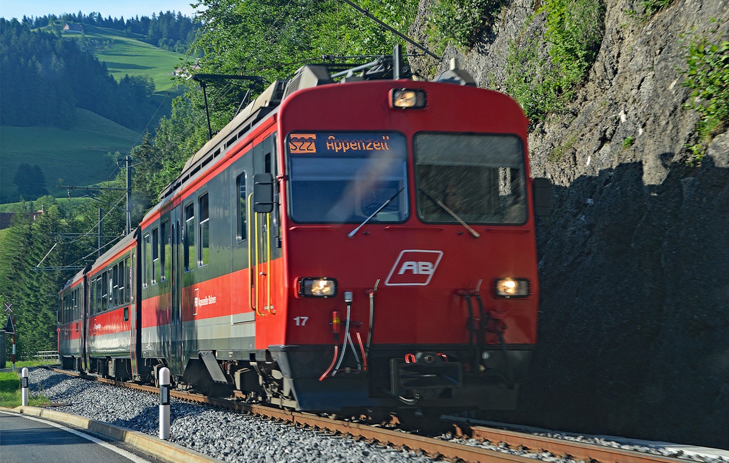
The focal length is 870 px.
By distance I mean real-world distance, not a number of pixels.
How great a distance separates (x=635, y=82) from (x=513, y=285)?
171 inches

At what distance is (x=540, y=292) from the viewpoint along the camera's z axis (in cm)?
1189

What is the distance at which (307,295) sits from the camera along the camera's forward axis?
8.28 meters

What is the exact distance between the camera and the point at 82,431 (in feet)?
40.4

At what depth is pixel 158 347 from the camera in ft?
50.2

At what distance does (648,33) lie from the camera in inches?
455

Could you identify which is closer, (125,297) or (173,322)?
(173,322)

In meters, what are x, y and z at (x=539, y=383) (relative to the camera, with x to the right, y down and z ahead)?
(2.26, 1.97, 11.20)

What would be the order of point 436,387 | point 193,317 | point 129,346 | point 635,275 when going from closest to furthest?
1. point 436,387
2. point 635,275
3. point 193,317
4. point 129,346

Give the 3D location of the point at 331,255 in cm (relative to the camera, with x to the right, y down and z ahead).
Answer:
(-32, 23, 841)

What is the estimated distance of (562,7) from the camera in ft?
45.7

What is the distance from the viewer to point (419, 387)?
837 centimetres

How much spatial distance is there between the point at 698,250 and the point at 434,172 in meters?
2.84

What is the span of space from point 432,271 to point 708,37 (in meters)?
4.25

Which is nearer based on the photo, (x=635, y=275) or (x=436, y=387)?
(x=436, y=387)

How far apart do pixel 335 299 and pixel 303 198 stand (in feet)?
3.43

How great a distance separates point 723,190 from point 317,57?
23.5 meters

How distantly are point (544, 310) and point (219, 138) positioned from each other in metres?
5.10

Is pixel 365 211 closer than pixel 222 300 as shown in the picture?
Yes

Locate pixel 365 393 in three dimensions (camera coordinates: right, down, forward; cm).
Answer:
(1, 158, 845)

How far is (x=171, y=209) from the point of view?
14.2 metres

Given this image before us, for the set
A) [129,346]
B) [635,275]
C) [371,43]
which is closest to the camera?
[635,275]

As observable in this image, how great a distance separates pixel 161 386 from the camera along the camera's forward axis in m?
10.1
